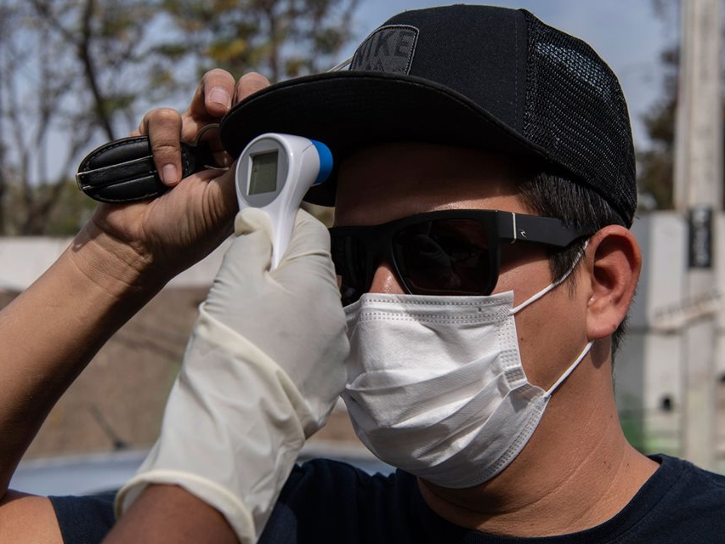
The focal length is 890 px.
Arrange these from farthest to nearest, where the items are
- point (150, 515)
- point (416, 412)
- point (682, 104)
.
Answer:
point (682, 104), point (416, 412), point (150, 515)

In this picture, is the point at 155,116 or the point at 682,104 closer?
the point at 155,116

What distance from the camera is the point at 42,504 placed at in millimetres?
2027

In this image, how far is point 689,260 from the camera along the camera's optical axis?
7.44 metres

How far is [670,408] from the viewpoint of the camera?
874 cm

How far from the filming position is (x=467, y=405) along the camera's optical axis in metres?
1.79

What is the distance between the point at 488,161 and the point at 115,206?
897 mm

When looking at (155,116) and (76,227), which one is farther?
(76,227)

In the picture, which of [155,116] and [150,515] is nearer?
[150,515]

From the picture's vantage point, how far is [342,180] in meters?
2.01

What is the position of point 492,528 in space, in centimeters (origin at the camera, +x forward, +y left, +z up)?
(188, -27, -54)

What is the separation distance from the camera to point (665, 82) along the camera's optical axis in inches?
557

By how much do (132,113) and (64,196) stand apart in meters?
4.75

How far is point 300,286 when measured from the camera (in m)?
1.35

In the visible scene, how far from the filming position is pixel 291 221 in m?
1.50

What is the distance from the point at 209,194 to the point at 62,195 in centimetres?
1491

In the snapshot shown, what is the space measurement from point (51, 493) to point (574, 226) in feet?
11.8

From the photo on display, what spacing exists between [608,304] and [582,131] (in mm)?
382

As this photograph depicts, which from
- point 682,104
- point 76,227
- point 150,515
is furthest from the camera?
point 76,227

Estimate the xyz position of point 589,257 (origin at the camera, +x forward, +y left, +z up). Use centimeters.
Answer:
(193, -49, 3)

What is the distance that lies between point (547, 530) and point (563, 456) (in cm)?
16

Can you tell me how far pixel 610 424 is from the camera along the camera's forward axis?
1.97m

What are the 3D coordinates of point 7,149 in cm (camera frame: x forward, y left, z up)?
(1422, 571, 197)
